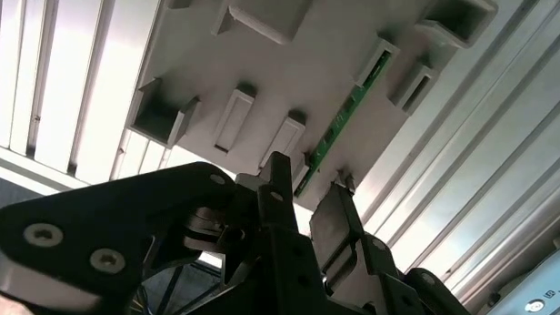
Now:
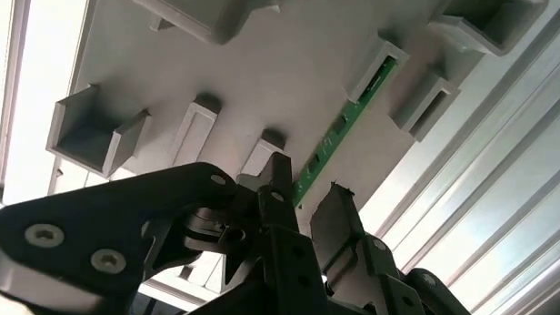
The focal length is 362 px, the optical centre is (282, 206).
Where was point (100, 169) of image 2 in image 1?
[166, 142]
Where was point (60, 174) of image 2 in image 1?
[121, 152]
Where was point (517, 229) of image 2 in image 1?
[494, 190]
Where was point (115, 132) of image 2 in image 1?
[180, 112]
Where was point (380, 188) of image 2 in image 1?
[381, 157]
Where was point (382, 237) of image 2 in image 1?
[384, 199]
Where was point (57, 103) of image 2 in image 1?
[137, 90]
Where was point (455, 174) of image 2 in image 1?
[441, 144]
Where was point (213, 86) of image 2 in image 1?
[251, 77]
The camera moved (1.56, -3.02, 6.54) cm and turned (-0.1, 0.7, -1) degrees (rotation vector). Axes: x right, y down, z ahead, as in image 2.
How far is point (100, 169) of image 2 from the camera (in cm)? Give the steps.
Same point in image 1: (166, 142)
Lens distortion: small
Without the rotation = (166, 142) rotated by (0.1, -0.7, 1) degrees = (162, 139)
Shift in x = 162 - 100 = 62 px
Pixels from centre = 162 - 282 = -120 px
Depth = (focal length * move right - pixels from centre * move ahead) / shift = (362 * 1.56 - (-120) * 6.54) / 62 = (564.72 - (-784.8)) / 62 = 1349.52 / 62 = 21.8 cm
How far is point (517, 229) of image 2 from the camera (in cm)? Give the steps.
Same point in image 1: (494, 190)
Lens distortion: small
Without the rotation = (494, 190) rotated by (0.1, -0.7, 1) degrees = (488, 193)
Shift in y = 193 - 229 = -36 px
Pixels from centre = 193 - 206 = -13 px
Depth = (focal length * move down - pixels from centre * move ahead) / shift = (362 * (-3.02) - (-13) * 6.54) / (-36) = (-1093.24 - (-85.02)) / (-36) = -1008.22 / (-36) = 28.0 cm
